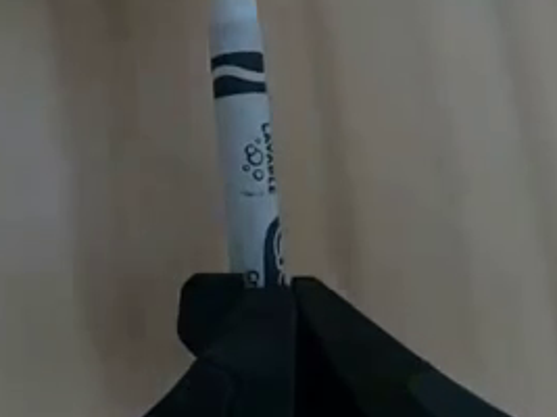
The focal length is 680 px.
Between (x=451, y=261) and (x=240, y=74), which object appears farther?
(x=451, y=261)

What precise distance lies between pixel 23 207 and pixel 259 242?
4.9cm

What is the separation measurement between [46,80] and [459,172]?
0.260ft

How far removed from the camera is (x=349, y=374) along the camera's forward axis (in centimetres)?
7.3

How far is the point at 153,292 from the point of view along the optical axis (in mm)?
127

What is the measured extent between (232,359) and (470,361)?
0.069 m

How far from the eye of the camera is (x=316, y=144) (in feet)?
0.420

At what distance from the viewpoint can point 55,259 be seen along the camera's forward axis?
126mm

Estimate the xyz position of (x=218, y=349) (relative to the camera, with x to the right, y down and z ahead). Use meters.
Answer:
(-0.007, 0.016, 0.078)

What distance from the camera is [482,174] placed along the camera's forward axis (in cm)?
13.0

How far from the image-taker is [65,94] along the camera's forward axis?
0.412ft

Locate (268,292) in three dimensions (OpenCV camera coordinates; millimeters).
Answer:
(-2, 12, 98)

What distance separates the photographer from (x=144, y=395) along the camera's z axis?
0.417ft

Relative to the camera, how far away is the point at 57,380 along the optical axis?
0.126m

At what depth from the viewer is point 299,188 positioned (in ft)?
0.420

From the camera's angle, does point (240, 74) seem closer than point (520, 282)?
Yes

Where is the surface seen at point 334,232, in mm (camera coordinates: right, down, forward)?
(10, 4, 128)

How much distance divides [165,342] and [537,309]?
69 mm

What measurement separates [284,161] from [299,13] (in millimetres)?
28

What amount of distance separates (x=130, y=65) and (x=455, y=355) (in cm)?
8.1
